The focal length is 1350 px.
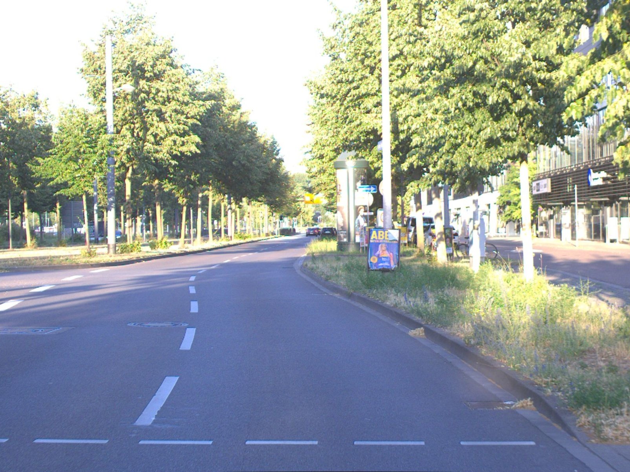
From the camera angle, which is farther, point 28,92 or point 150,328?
point 28,92

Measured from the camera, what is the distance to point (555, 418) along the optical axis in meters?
10.1

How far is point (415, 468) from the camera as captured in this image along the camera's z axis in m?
8.13

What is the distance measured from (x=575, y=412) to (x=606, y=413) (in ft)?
1.19

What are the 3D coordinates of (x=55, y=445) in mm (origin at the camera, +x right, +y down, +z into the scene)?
(-1746, 1401, 9108)

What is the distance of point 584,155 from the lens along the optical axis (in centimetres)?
2180

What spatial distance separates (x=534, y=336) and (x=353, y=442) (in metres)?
6.06

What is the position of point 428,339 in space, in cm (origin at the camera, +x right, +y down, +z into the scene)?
(144, 130, 1700)

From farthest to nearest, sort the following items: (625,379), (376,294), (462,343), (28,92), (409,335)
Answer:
(28,92) → (376,294) → (409,335) → (462,343) → (625,379)

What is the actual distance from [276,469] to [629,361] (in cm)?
546

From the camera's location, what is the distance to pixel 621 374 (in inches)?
469

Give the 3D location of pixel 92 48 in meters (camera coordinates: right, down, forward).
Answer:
(-9.61, -8.02, 58.30)

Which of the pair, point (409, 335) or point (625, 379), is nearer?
point (625, 379)

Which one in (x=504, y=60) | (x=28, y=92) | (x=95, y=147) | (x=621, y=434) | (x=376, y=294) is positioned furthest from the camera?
(x=28, y=92)

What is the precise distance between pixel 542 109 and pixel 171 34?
4177 cm

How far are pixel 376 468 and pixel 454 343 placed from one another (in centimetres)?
752

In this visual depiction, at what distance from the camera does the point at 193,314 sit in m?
21.1

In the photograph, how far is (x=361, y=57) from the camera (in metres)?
37.3

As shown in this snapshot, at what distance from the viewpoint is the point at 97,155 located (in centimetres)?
4900

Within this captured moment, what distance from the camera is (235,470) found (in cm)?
825

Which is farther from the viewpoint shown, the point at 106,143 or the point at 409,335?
the point at 106,143

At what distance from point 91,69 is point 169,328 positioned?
1620 inches

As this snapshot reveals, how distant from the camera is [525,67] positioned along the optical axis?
19.7 metres
